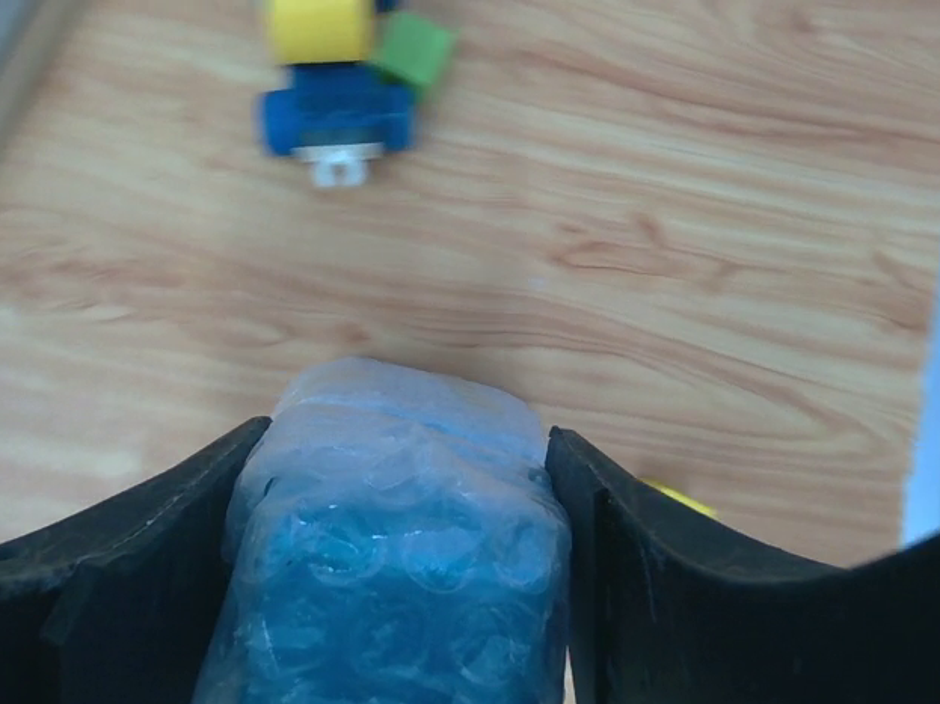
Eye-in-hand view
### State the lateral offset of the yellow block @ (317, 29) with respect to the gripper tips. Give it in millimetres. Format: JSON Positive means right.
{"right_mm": -33}

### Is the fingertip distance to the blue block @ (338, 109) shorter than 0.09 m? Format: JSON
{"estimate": false}

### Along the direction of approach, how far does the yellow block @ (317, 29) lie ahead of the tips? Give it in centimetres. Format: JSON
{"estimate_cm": 13.4}

